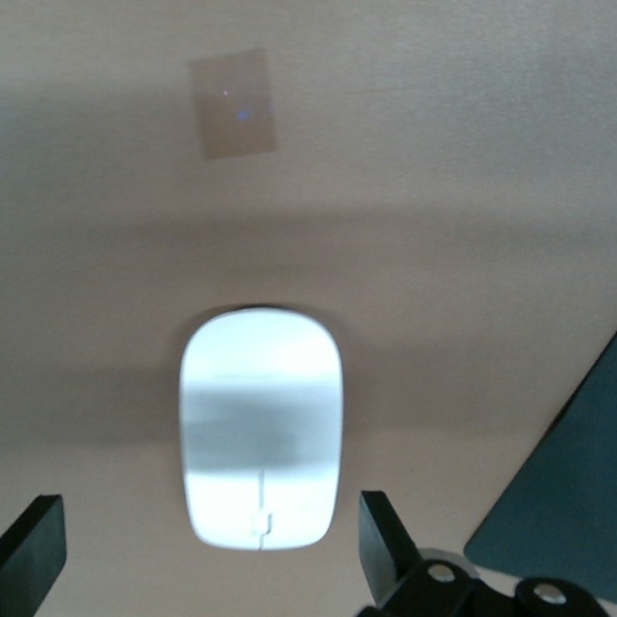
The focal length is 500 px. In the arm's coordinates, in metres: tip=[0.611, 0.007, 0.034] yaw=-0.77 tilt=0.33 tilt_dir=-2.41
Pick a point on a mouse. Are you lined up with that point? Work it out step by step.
Mouse: pixel (260, 444)
Where the gripper would land: (219, 447)
Error right in the image ≈ 0.016 m
Error up in the image ≈ 0.001 m
Image right, in the arm's axes = (cos(yaw), sin(yaw)) = (cos(-0.77), sin(-0.77)) = (0.718, -0.696)
Image up, in the arm's axes = (-sin(yaw), cos(yaw)) = (0.696, 0.718)
Move = error right × image right + error up × image up = 0.016 × (0.718, -0.696) + 0.001 × (0.696, 0.718) = (0.012, -0.010) m
Goal = tip + move = (0.611, 0.007) + (0.012, -0.010) = (0.623, -0.003) m
Distance to move = √(0.012² + (-0.010)²) = 0.016 m
Lined up (within 0.02 m)? 0.016 < 0.02, so yes
